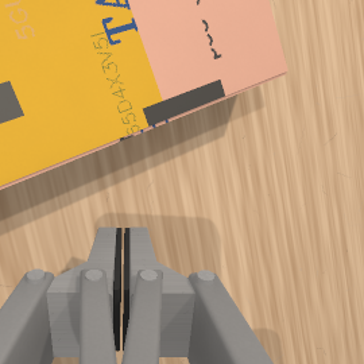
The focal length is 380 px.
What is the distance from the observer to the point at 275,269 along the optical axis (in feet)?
0.60

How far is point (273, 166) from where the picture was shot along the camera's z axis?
18.0 centimetres

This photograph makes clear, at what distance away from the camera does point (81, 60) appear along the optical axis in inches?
4.21

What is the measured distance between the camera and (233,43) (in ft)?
0.44

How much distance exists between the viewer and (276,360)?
18.4cm

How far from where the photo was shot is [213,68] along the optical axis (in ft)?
0.42

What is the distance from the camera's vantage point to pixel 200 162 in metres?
0.16

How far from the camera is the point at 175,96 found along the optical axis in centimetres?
12.2

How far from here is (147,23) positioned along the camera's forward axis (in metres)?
0.12
